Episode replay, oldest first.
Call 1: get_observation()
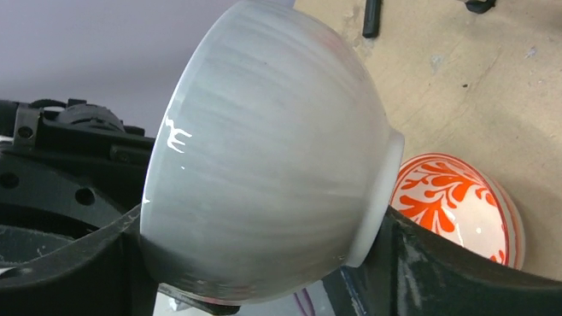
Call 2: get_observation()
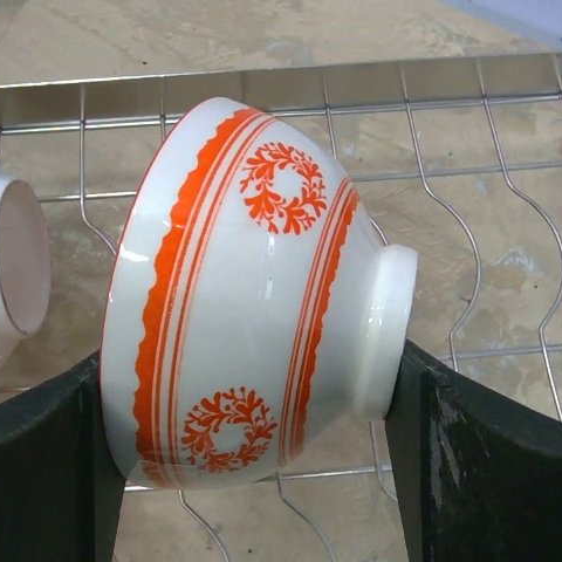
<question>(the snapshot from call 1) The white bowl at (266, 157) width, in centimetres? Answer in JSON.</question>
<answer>{"result_cm": 6.8}</answer>
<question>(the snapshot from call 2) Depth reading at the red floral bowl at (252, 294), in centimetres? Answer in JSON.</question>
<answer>{"result_cm": 10.1}</answer>
